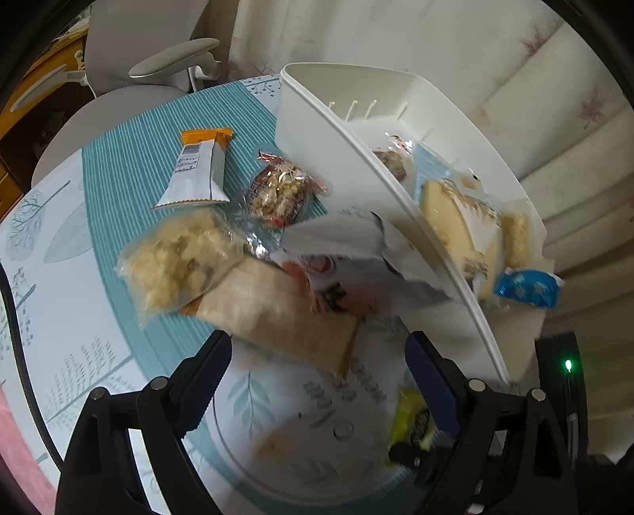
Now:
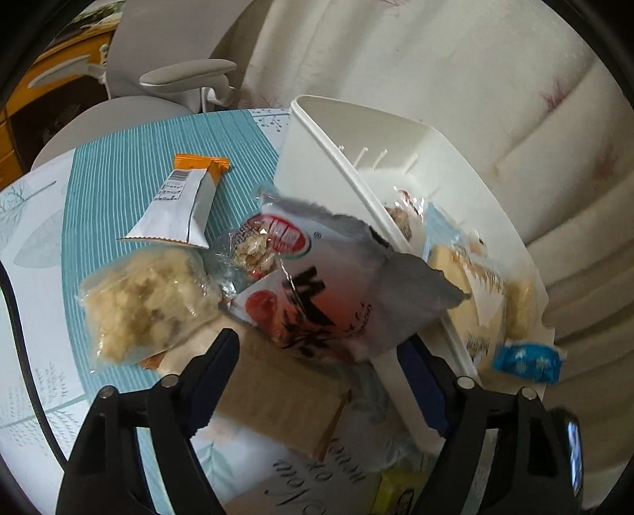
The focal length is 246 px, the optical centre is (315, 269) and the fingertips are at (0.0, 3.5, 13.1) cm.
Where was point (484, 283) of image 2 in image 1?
[476, 212]
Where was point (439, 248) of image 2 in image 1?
[429, 183]
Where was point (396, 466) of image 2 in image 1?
[413, 388]
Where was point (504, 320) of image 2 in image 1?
[501, 250]
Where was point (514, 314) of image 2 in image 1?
[511, 244]
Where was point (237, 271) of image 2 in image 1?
[256, 222]
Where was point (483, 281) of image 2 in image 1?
[474, 211]
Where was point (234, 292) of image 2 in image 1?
[256, 240]
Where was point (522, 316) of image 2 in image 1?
[519, 246]
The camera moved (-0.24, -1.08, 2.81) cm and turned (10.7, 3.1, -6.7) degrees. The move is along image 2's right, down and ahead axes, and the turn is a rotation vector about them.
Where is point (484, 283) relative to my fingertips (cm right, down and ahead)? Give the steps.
Match in image 1: (476, 212)
Lens distortion: noticeable, but triangulation still works here
Without the rotation = (476, 212) rotated by (-10.7, -3.1, 6.7) degrees = (458, 277)
Shift in x = 458 - 484 = -26 px
Pixels from centre = 458 - 315 = 143 px
Depth = (focal length · move right - pixels from centre · move ahead) / shift = (246 · (-0.24) - 143 · 2.81) / (-26) = (-59.04 - 401.83) / (-26) = -460.87 / (-26) = 17.7 cm
Right of the camera ≈ 14.7 cm
Down from the camera ≈ 1.2 cm
From the fingertips = (right, down, depth) - fingertips = (14.7, 1.2, 17.7) - (0.0, 3.5, 13.1) = (14.7, -2.3, 4.6) cm
If I closed now, would that point be between the fingertips? no
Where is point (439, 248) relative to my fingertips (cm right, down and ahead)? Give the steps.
Match in image 1: (429, 183)
Lens distortion: too large to triangulate
Estimated depth ≈ 17.3 cm
Right of the camera ≈ 9.6 cm
Down from the camera ≈ -1.6 cm
From the fingertips = (right, down, depth) - fingertips = (9.6, -1.6, 17.3) - (0.0, 3.5, 13.1) = (9.6, -5.1, 4.2) cm
If I closed now, would that point be between the fingertips? no
